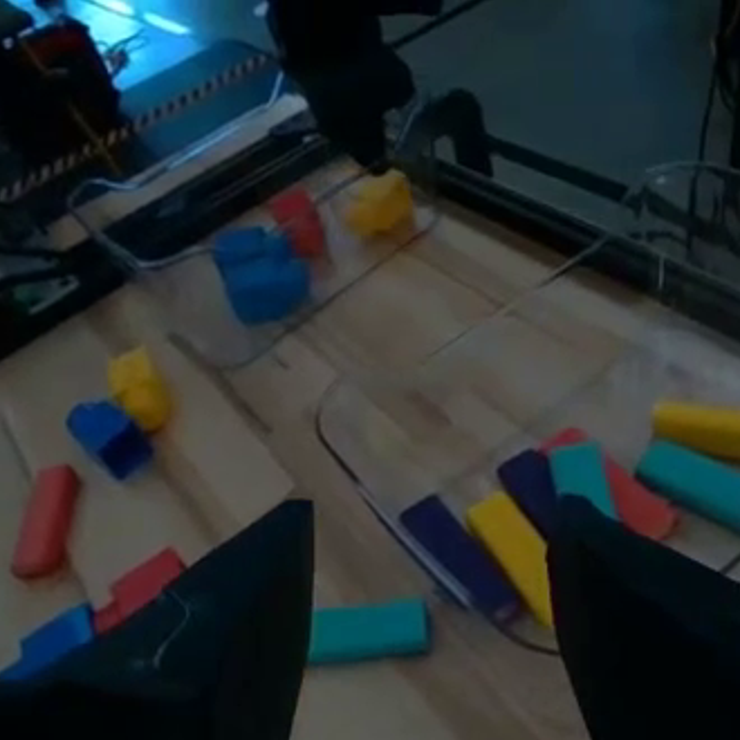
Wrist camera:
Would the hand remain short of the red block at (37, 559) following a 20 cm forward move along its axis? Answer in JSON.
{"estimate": true}

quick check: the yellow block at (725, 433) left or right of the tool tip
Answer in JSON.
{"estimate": "right"}

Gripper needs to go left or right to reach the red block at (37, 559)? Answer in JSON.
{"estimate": "left"}

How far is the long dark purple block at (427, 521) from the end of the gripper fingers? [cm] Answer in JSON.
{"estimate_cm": 27.1}

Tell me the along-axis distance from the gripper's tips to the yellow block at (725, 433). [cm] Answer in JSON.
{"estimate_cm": 23.8}

